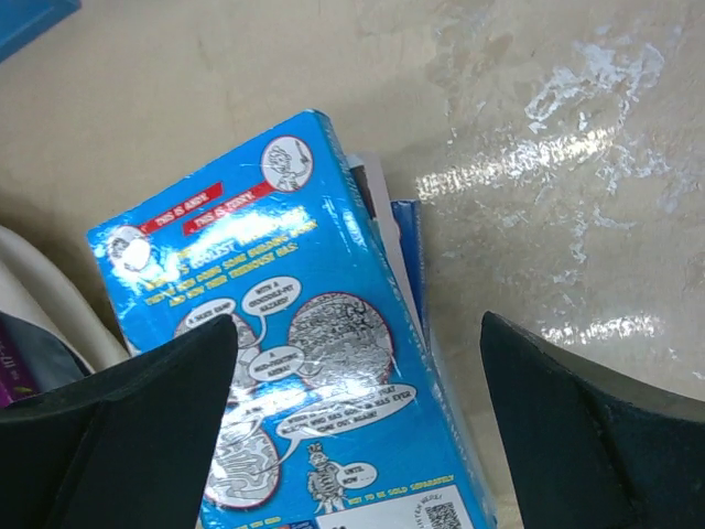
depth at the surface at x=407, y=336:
18 cm
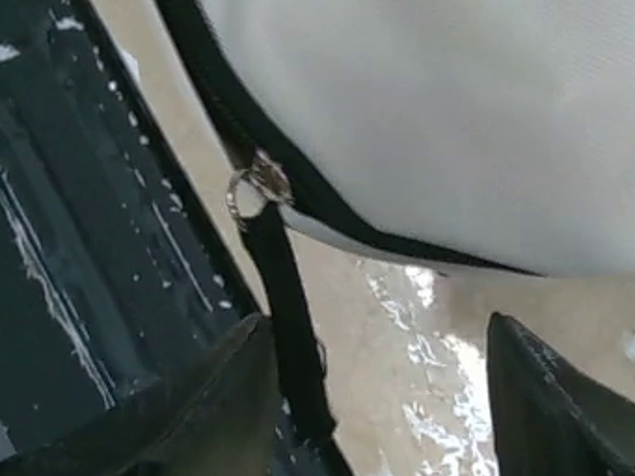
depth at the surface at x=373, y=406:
26 cm
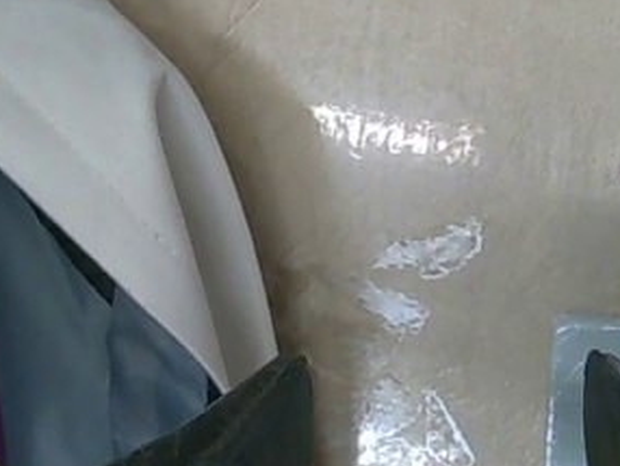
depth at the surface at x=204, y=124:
23 cm
